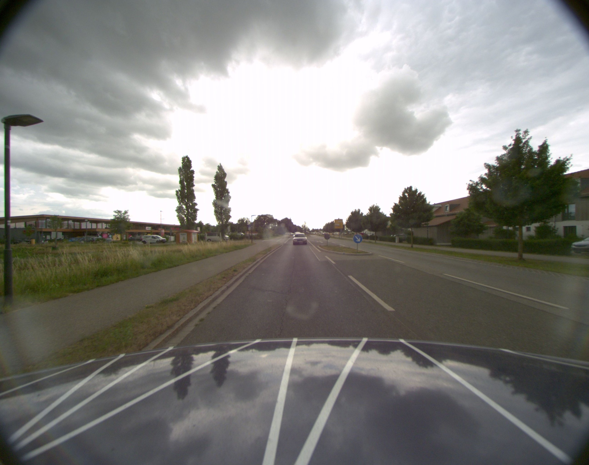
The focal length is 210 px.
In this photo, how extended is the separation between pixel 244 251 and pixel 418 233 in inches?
1161

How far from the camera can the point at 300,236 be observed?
29.1 metres

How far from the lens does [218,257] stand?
14557mm

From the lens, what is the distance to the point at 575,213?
25.9 metres

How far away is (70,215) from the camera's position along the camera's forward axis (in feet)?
212

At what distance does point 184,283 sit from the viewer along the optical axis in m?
6.98

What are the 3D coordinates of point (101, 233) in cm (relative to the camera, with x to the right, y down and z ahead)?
(-6549, -53, 6995)

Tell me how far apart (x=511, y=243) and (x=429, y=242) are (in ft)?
38.1

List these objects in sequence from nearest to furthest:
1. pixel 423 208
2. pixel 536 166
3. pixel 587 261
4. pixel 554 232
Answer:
pixel 536 166, pixel 587 261, pixel 423 208, pixel 554 232

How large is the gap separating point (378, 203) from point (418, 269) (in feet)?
96.5

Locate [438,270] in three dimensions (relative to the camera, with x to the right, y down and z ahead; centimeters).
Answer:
(575, 145, 832)

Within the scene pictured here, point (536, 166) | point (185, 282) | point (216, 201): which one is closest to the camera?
point (185, 282)

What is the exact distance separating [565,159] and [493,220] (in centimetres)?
415

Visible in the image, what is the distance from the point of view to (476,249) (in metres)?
21.3

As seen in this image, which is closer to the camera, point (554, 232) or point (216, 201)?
point (554, 232)

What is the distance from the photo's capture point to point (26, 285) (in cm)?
539

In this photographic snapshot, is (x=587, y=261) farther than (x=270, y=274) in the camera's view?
Yes

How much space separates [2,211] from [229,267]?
676 cm

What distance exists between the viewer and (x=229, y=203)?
133ft

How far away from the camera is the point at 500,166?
11.6m

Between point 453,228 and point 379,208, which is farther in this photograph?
point 379,208

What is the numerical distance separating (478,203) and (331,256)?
9.65 m

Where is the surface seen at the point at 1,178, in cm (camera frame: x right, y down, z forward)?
(-624, -119, 438)
